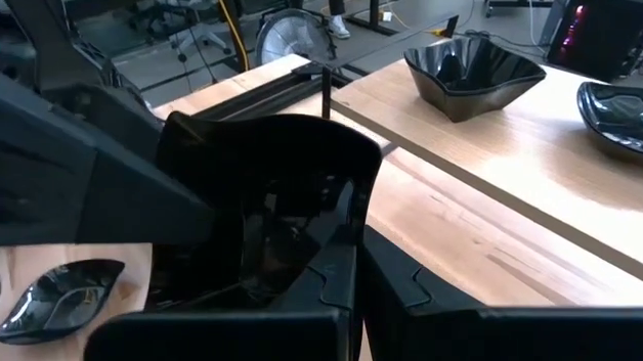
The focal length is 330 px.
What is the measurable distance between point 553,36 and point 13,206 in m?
3.196

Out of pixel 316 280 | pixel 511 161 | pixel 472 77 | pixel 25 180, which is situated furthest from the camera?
pixel 472 77

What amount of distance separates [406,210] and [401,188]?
0.121 ft

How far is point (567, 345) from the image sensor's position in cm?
3.5

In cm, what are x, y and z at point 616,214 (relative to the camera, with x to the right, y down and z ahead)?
(17.7, 2.0, 19.4)

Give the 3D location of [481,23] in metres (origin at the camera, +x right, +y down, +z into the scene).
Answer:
(1.537, -1.512, 3.123)

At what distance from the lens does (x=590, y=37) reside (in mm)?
2208

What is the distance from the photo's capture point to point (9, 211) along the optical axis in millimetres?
90

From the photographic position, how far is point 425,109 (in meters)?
0.290

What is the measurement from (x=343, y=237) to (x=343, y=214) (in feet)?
0.074

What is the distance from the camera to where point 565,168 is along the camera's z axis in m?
0.226

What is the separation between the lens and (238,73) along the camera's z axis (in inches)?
107.37

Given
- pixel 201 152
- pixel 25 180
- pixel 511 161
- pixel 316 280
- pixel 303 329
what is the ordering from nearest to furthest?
1. pixel 303 329
2. pixel 316 280
3. pixel 25 180
4. pixel 201 152
5. pixel 511 161

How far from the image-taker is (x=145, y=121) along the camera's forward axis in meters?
0.154

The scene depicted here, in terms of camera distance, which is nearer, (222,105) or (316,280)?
(316,280)

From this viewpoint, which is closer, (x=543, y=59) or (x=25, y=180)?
(x=25, y=180)

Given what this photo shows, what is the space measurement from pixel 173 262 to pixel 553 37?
3149 millimetres

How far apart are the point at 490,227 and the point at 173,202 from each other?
361 millimetres

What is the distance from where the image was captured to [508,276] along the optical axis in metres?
0.326

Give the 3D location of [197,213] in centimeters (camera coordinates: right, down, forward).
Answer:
(-4.2, 1.1, 11.2)

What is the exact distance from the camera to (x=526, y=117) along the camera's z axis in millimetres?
271

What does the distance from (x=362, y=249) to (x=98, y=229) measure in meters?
0.078

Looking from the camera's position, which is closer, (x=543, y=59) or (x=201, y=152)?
(x=201, y=152)
